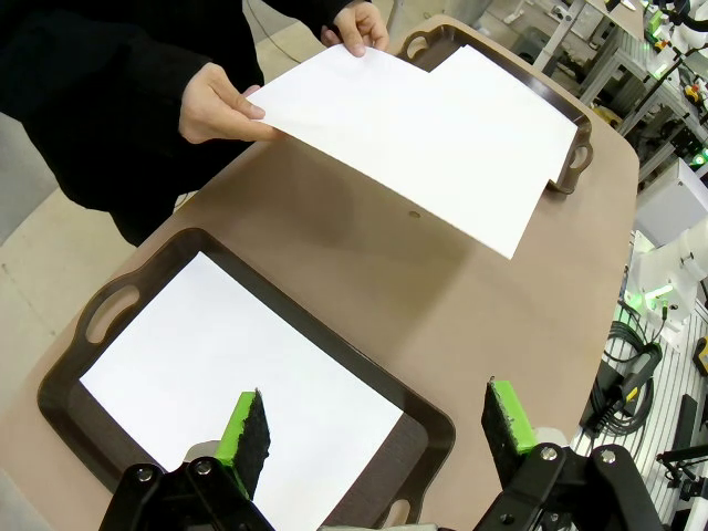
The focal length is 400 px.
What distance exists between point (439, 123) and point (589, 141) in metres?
0.472

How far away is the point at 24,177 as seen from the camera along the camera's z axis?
4.269 ft

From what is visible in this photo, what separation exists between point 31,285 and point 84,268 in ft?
0.827

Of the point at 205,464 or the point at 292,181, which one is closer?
the point at 205,464

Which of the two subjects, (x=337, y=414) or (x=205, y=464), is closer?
(x=205, y=464)

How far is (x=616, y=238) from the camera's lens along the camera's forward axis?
0.621 metres

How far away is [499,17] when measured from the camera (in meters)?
2.430

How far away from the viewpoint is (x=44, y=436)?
1.056 feet

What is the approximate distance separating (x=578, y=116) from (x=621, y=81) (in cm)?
200.7

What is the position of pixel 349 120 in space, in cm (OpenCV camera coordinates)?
(-0.4, -14.9, 37.4)

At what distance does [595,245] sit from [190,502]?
69.7 cm

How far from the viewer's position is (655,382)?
2.218 ft

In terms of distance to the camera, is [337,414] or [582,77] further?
[582,77]

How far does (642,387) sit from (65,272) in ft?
5.890

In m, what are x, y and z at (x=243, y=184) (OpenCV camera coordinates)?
(-0.142, -0.113, 0.499)

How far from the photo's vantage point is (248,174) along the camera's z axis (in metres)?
0.506

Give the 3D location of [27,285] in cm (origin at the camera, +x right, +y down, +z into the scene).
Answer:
(-125.1, 5.5, 117.2)

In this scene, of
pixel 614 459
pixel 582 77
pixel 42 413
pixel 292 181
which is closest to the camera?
pixel 614 459

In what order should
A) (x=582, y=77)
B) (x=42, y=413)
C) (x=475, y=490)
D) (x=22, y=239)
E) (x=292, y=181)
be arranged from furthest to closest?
(x=582, y=77) > (x=22, y=239) > (x=292, y=181) > (x=475, y=490) > (x=42, y=413)

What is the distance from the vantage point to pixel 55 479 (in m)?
0.306

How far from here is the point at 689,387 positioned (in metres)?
0.697

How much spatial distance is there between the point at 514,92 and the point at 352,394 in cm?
66.3

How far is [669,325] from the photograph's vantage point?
72.8 cm
